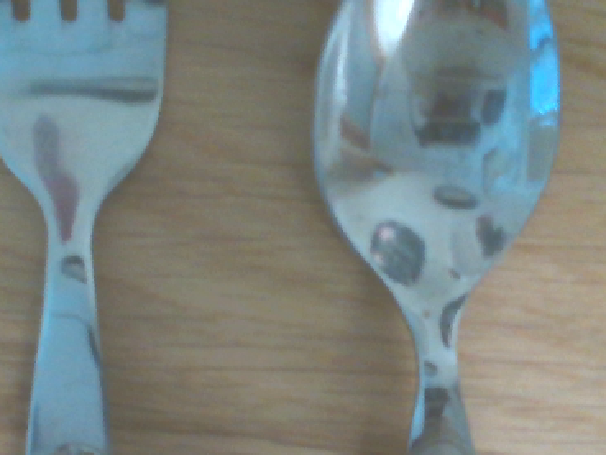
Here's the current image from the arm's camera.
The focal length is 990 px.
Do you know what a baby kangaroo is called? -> A joey
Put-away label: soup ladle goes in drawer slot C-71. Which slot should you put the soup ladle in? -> Slot C-71
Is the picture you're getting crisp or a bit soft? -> It's a bit soft and grainy, with fine detail blurred.
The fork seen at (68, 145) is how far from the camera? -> about 13.9cm
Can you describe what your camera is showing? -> I see parts of a shiny metal fork and a shiny metal spoon lying side by side on a surface with a light brown wood grain.
